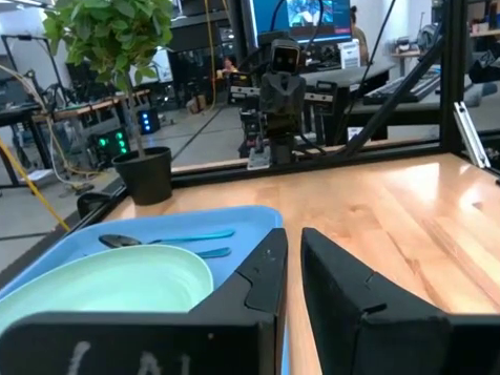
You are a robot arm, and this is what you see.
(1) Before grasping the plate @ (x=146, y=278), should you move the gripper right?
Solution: No
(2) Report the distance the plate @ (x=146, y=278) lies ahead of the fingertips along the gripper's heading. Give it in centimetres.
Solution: The axial distance from the jaws to the plate @ (x=146, y=278) is 26.5 centimetres.
